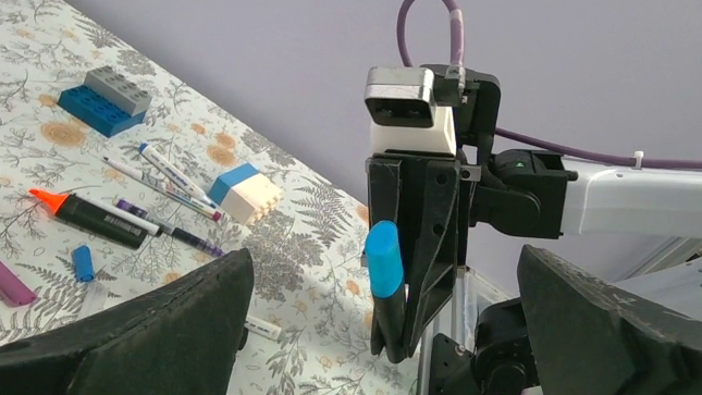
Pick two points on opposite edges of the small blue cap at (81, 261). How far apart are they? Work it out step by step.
True span ≈ 3.1 cm
Edge pixels: (79, 247), (86, 282)
Span in the image = √((86 - 79)² + (282 - 247)²) = 36 px
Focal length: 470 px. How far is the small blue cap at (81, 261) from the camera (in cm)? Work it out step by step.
Depth = focal length · true span / span in the image = 470 · 3.1 / 36 = 40.5 cm
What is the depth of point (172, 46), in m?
0.71
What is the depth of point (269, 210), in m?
0.59
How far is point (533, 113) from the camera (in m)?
0.69
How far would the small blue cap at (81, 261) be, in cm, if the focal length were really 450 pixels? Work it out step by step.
Depth = focal length · true span / span in the image = 450 · 3.1 / 36 = 38.8 cm
